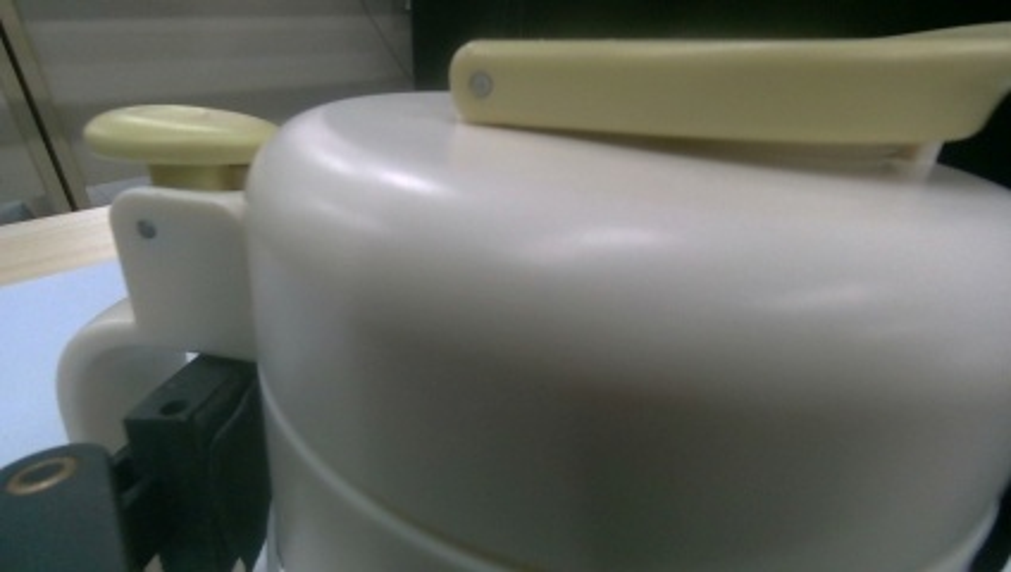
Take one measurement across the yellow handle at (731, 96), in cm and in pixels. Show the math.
True size ≈ 1.1 cm
Edges: (730, 40), (733, 138)
Size in the image = √((733 − 730)² + (138 − 40)²) = 98 px
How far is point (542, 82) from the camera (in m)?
0.065
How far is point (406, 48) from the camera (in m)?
1.486
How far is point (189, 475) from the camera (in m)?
0.062
